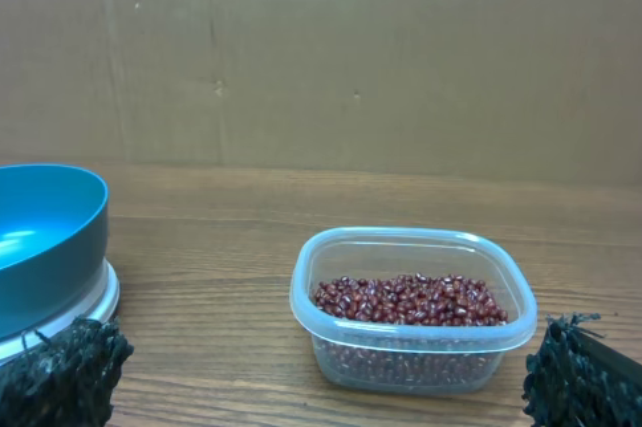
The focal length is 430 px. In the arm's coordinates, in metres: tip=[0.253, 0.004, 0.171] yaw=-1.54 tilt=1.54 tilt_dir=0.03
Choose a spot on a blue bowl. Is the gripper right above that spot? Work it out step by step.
Blue bowl: at (9, 222)
Going straight down, the gripper lands: below the image
Gap right in the image ~ -0.275 m
Gap up in the image ~ 0.244 m
Image right, in the arm's axes = (cos(yaw), sin(yaw)) = (cos(-1.54), sin(-1.54)) = (0.031, -1.000)
Image up, in the arm's axes = (-sin(yaw), cos(yaw)) = (1.000, 0.031)
Move = gap right * image right + gap up * image up = -0.275 * (0.031, -1.000) + 0.244 * (1.000, 0.031) = (0.235, 0.283) m
New position = tip + move = (0.253, 0.004) + (0.235, 0.283) = (0.488, 0.287) m
Length of the move = sqrt(0.235**2 + 0.283**2) = 0.368 m
Lined up (within 0.02 m)? 0.368 >= 0.02, so no
